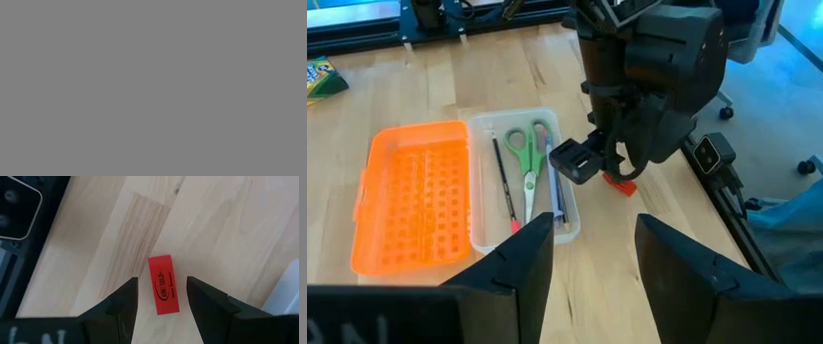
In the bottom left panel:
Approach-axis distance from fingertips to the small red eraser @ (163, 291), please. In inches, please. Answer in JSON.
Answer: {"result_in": 0.7}
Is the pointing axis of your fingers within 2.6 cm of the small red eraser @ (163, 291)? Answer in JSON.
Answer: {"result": true}
